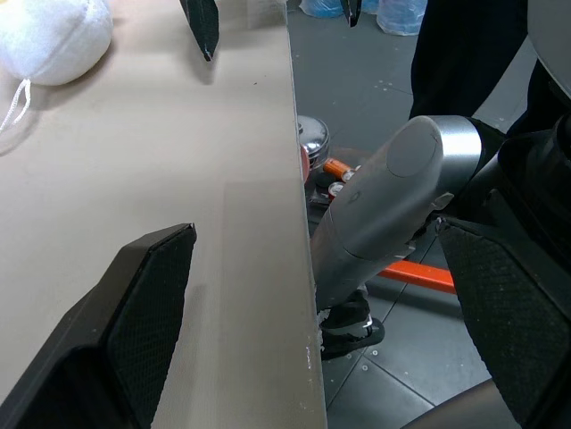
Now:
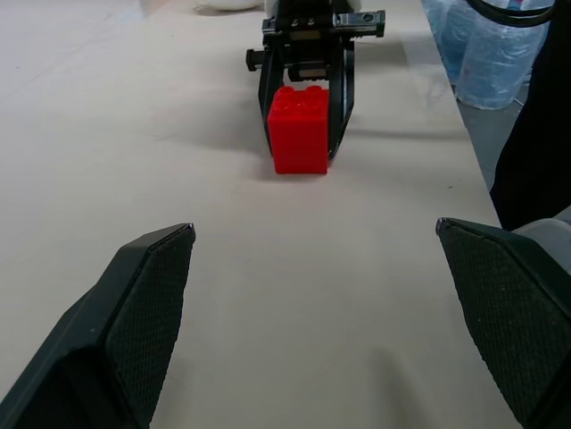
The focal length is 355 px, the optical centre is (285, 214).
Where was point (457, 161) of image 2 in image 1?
[275, 56]
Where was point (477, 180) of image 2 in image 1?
[291, 70]
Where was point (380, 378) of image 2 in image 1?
hidden
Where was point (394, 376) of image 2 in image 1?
hidden
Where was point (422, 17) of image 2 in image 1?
out of view
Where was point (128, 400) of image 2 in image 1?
on the gripper
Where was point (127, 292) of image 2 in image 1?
on the gripper
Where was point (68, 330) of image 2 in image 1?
on the gripper
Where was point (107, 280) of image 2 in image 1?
on the gripper
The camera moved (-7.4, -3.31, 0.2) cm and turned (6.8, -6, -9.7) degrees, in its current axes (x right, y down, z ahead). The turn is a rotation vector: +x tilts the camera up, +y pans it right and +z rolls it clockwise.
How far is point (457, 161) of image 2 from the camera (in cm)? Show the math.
Same point in image 1: (275, 56)
Lens distortion: small
Corrected for the turn = (275, 56) rotated by (-6.8, 6, 9.7) degrees = (334, 107)
Parallax in x = 334 - 457 = -123 px
Pixels from centre = 334 - 285 = 49 px
Depth = (focal length × move right - pixels from centre × move ahead) / parallax = (355 × (-7.4) - 49 × 0.2) / (-123) = (-2627 - 9.8) / (-123) = -2636.8 / (-123) = 21.4 cm
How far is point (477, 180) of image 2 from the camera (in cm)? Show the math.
Same point in image 1: (291, 70)
Lens distortion: small
Corrected for the turn = (291, 70) rotated by (-6.8, 6, 9.7) degrees = (347, 122)
Parallax in x = 347 - 477 = -130 px
Pixels from centre = 347 - 285 = 62 px
Depth = (focal length × move right - pixels from centre × move ahead) / parallax = (355 × (-7.4) - 62 × 0.2) / (-130) = (-2627 - 12.4) / (-130) = -2639.4 / (-130) = 20.3 cm
